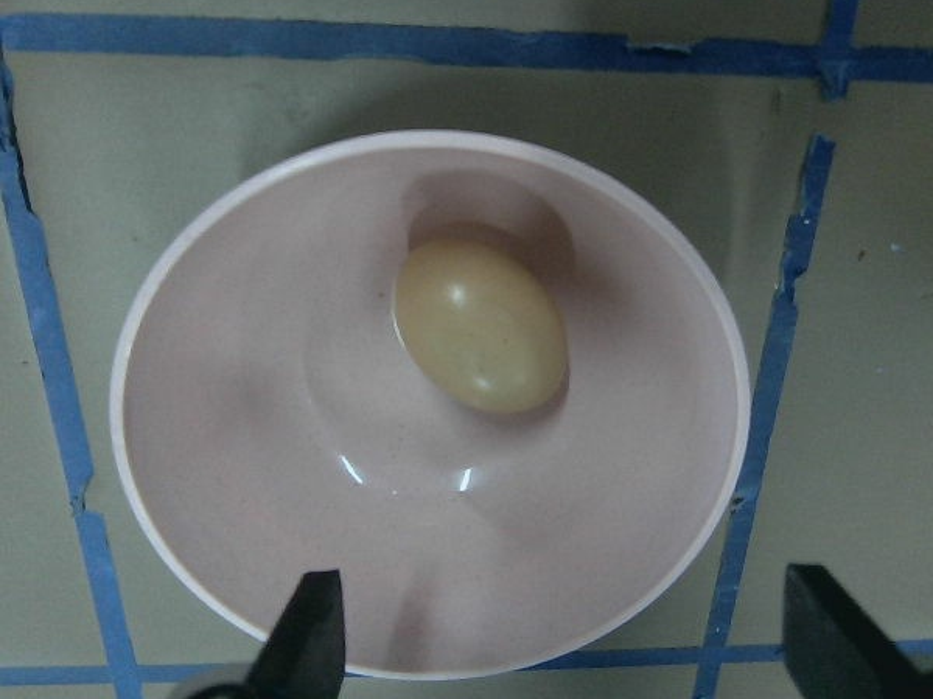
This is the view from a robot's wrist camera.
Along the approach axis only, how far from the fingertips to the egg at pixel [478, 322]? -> 40 millimeters.
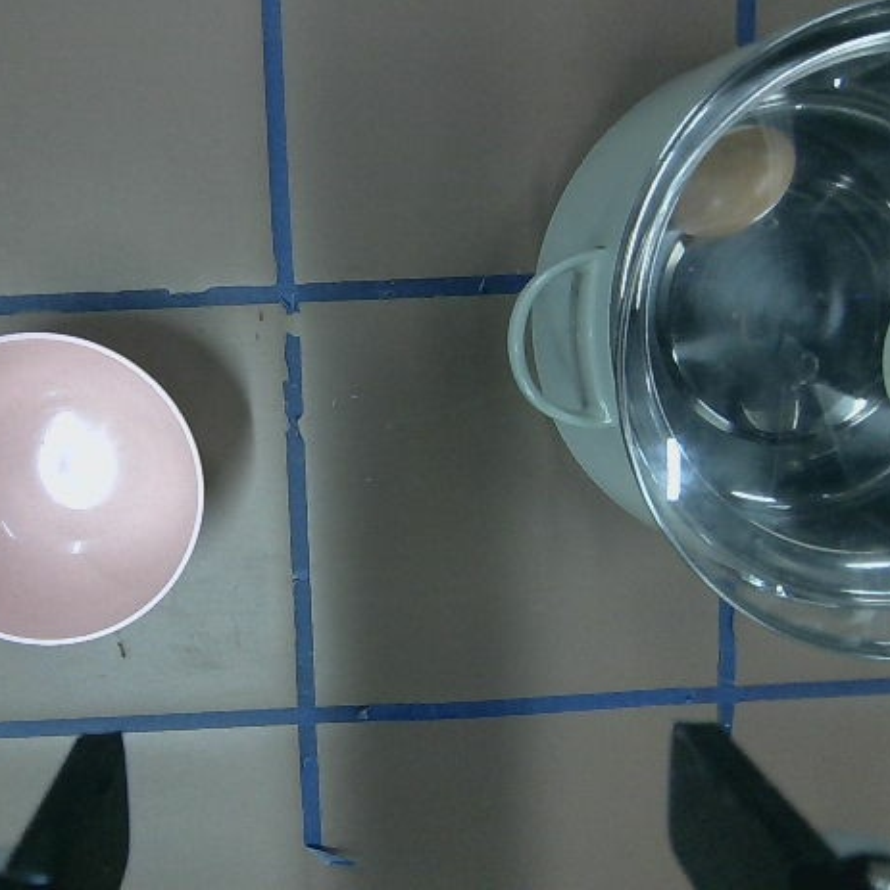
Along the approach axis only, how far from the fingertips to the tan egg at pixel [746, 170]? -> 247 millimeters.
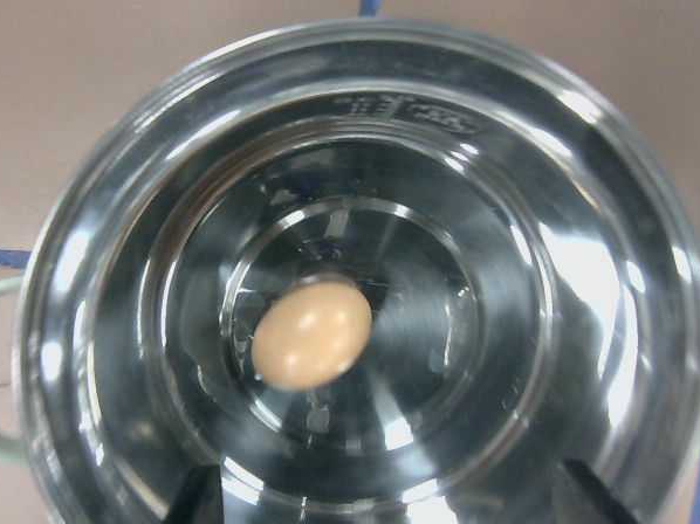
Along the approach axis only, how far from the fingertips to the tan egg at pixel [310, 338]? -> 78 millimeters.
